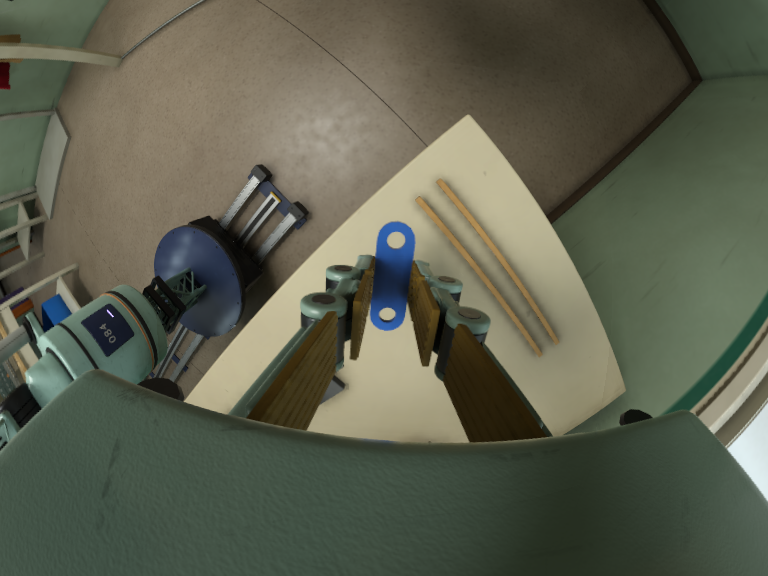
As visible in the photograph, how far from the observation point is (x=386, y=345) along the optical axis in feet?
1.09

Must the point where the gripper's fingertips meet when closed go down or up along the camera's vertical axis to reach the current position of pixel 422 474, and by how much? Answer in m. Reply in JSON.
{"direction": "down", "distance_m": 0.019}

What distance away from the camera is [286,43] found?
0.84m

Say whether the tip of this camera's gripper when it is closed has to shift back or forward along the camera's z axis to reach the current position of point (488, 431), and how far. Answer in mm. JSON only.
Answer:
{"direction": "back", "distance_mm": 118}

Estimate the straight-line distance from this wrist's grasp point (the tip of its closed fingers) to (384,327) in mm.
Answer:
46

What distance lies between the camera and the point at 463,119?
9.11 inches

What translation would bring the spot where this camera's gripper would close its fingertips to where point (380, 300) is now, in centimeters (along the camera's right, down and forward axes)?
(-0.8, 0.9, 2.5)

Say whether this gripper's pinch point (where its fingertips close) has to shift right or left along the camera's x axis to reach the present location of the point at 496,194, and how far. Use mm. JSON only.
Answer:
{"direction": "right", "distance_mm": 103}

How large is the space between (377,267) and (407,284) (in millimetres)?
26

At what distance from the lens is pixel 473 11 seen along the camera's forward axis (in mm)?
734

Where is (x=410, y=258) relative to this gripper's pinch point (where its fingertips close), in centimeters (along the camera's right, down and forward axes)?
(1.4, -2.2, 1.3)

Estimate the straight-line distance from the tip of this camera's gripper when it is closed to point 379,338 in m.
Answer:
0.14

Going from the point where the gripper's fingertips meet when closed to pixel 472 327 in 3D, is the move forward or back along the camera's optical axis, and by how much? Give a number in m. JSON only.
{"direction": "back", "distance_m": 0.082}

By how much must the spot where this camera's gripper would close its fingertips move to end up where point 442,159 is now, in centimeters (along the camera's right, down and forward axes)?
(4.9, -12.0, 4.9)

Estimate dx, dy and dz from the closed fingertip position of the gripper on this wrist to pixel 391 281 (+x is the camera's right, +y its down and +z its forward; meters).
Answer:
(0.000, -0.005, 0.020)

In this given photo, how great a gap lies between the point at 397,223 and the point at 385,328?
85mm

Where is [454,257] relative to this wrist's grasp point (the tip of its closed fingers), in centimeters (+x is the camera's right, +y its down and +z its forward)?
(6.5, -3.1, 8.5)

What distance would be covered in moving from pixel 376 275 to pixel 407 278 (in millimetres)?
24

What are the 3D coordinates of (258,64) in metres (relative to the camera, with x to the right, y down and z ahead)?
(-0.522, -0.930, 0.878)

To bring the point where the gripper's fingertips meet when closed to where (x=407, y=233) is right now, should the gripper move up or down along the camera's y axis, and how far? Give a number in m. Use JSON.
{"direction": "up", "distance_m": 0.040}
